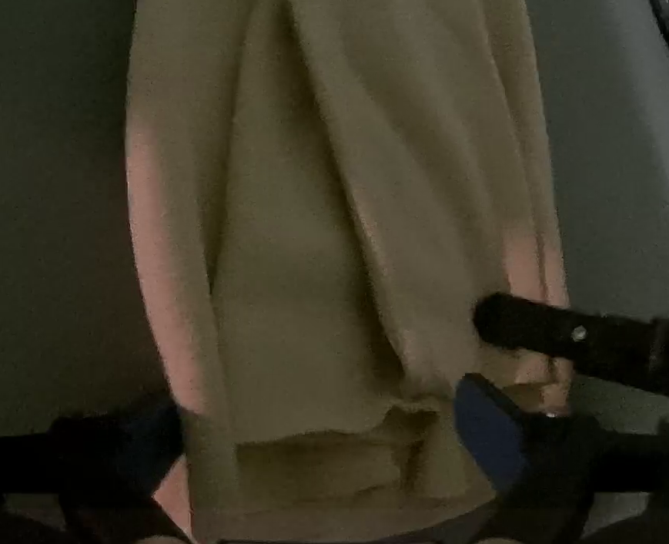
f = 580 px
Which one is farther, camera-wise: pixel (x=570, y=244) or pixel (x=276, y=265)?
Pixel (x=570, y=244)

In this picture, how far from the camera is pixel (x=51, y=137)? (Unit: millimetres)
140 millimetres

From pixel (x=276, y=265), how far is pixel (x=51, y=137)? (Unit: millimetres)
73 millimetres

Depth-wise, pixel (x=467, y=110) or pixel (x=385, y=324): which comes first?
Pixel (x=385, y=324)

